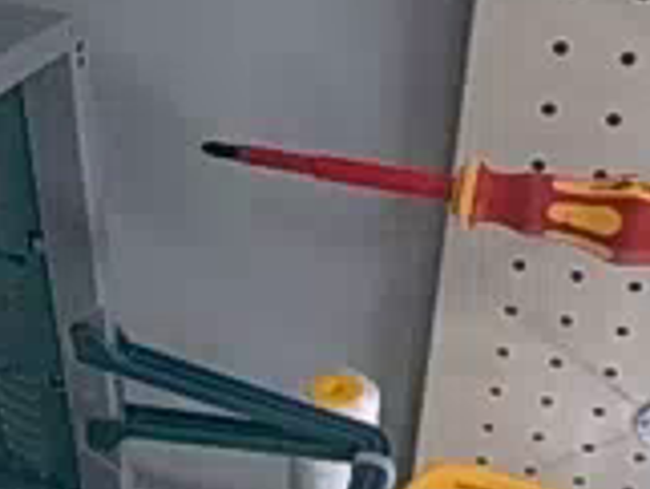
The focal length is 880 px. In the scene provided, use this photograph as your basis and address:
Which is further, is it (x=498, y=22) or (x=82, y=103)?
(x=498, y=22)

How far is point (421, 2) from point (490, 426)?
244mm

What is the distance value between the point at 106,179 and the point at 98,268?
0.21 m

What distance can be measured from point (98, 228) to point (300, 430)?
103mm

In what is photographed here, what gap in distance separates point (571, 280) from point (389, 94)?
131 mm

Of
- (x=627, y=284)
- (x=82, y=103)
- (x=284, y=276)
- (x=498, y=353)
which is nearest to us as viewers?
(x=82, y=103)

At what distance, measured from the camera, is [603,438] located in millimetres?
484

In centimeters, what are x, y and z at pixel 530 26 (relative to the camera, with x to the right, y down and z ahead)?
(8.8, -9.4, 36.8)

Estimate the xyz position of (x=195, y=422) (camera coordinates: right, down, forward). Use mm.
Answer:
(-49, 69, 346)

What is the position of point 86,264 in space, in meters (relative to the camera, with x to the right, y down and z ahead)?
(-0.082, 0.007, 0.314)

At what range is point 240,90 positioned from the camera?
0.46 meters

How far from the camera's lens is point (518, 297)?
1.465 feet

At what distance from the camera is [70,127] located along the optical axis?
28.5 cm

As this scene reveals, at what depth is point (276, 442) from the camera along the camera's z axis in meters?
0.34

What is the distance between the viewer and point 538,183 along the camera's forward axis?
0.32 meters

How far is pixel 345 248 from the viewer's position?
497 mm

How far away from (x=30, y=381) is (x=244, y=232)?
18.1 cm

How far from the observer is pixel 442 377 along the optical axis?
49.1 cm

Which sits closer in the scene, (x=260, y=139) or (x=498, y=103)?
(x=498, y=103)

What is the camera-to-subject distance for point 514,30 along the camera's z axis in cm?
37.1

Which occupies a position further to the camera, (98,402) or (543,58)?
(543,58)

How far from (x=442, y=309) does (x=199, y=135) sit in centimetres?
16.1

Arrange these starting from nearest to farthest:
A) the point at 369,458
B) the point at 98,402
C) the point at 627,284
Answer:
the point at 369,458, the point at 98,402, the point at 627,284
